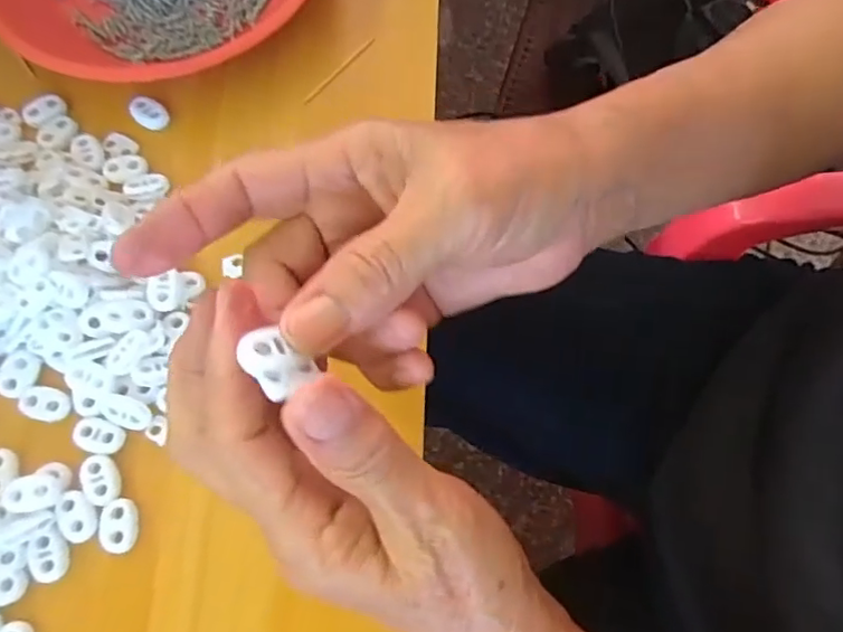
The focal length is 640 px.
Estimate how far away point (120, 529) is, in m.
0.28
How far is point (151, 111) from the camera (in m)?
0.34
